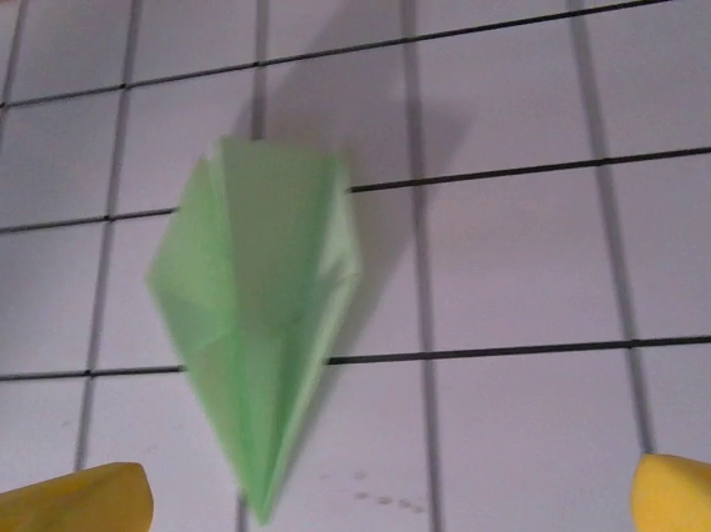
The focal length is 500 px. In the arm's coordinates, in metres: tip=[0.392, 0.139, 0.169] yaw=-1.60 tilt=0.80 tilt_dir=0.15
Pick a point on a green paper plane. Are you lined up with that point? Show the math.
Green paper plane: at (254, 277)
Going straight down, the gripper lands at: (445, 476)
Error right in the image ≈ -0.092 m
Error up in the image ≈ 0.100 m
Image right, in the arm's axes = (cos(yaw), sin(yaw)) = (cos(-1.60), sin(-1.60)) = (-0.029, -1.000)
Image up, in the arm's axes = (-sin(yaw), cos(yaw)) = (1.000, -0.029)
Move = error right * image right + error up * image up = -0.092 * (-0.029, -1.000) + 0.100 * (1.000, -0.029) = (0.103, 0.089) m
New position = tip + move = (0.392, 0.139) + (0.103, 0.089) = (0.495, 0.228) m
Distance to move = sqrt(0.103^2 + 0.089^2) = 0.136 m
Lined up (within 0.02 m)? 0.136 >= 0.02, so no
